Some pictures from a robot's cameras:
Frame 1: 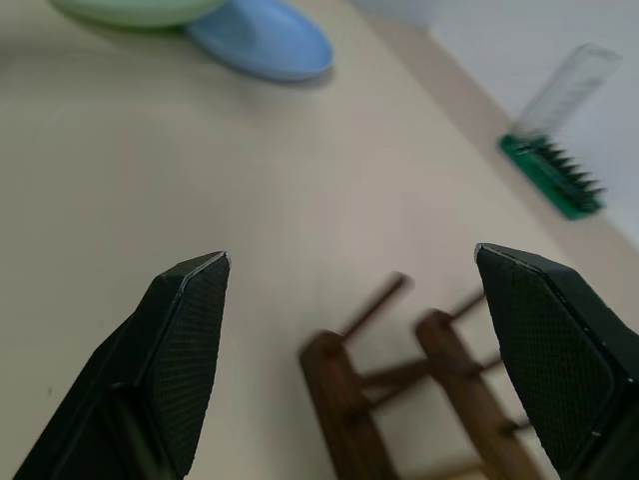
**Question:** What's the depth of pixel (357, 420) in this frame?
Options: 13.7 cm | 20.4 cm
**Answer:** 20.4 cm

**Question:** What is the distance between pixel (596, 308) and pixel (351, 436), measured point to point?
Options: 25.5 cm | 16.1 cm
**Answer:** 16.1 cm

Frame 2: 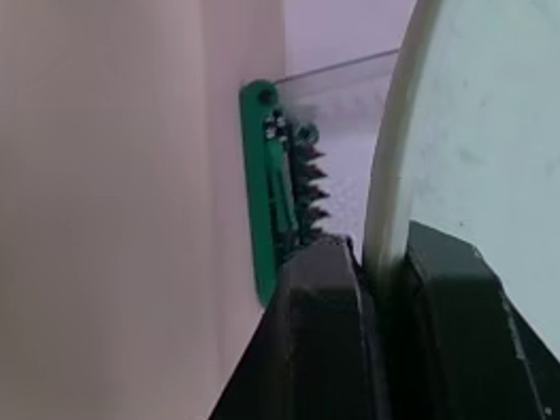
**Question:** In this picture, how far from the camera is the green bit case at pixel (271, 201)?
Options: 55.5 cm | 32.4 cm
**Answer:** 55.5 cm

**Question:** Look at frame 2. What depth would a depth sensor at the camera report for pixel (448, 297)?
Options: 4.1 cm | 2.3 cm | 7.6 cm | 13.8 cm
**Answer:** 7.6 cm

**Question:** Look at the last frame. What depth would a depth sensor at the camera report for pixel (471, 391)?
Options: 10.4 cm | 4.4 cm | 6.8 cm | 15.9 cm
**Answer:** 6.8 cm

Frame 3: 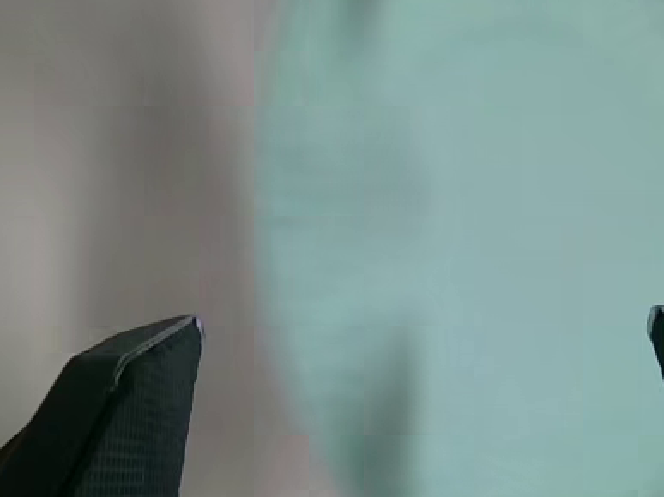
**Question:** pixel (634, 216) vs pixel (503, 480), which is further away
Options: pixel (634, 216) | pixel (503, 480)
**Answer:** pixel (634, 216)

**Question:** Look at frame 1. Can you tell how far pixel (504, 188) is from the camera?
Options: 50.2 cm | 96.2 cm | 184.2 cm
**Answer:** 50.2 cm

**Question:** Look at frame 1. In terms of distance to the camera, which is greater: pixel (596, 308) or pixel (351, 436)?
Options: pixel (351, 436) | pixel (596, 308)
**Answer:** pixel (351, 436)

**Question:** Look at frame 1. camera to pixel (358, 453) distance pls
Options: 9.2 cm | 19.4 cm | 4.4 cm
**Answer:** 19.4 cm

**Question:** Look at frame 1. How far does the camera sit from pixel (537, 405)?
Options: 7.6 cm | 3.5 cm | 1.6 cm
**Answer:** 7.6 cm

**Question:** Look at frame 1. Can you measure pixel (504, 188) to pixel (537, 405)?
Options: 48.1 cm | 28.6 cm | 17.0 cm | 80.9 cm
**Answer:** 48.1 cm

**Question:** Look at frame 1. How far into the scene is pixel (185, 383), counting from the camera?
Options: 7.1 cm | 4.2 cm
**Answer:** 7.1 cm

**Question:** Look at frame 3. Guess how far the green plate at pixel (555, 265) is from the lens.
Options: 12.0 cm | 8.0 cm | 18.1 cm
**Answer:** 18.1 cm

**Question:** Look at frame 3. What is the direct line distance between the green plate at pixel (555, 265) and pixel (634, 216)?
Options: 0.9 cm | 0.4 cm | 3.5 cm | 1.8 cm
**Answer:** 3.5 cm

